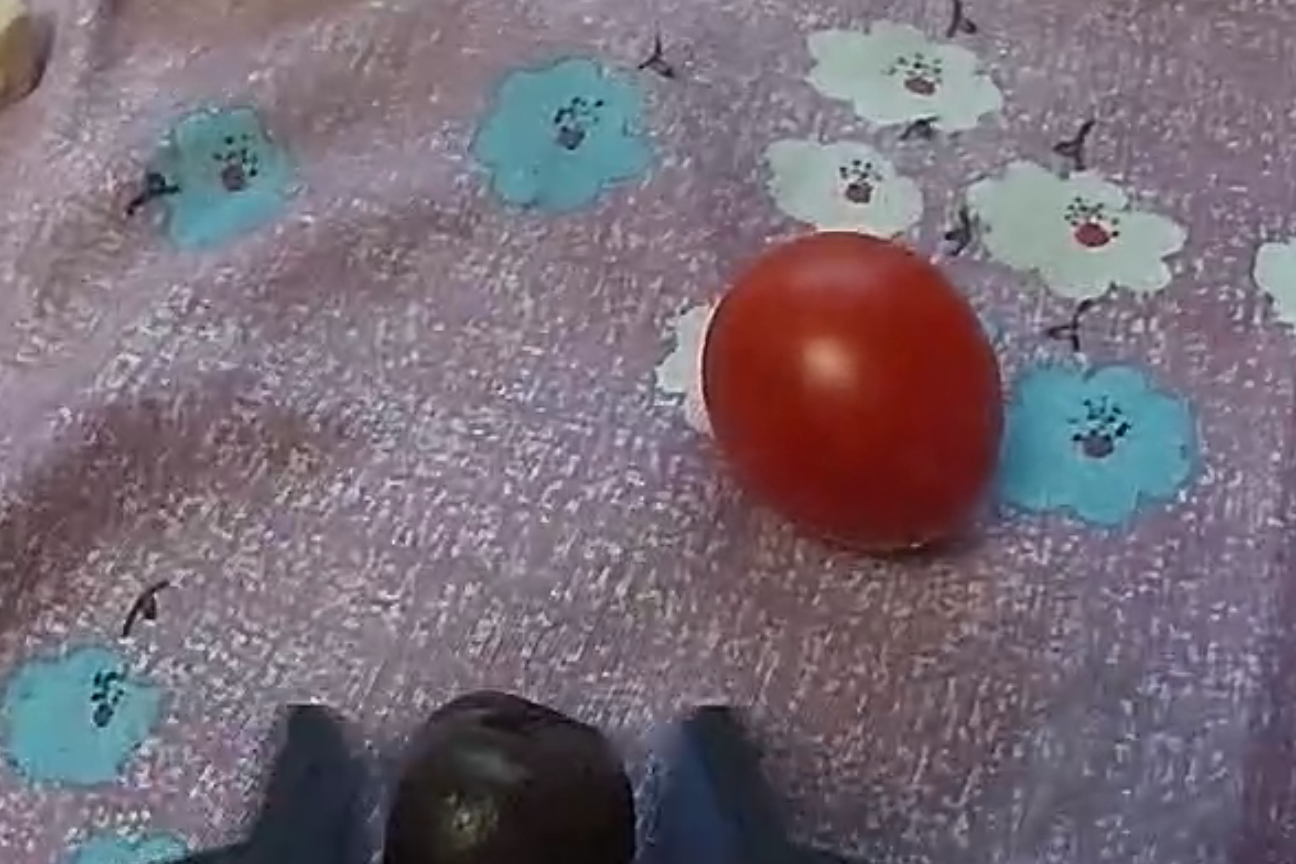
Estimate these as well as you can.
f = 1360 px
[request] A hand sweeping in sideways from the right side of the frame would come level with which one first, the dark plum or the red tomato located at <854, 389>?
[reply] the red tomato
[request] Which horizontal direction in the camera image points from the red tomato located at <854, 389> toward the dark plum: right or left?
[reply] left
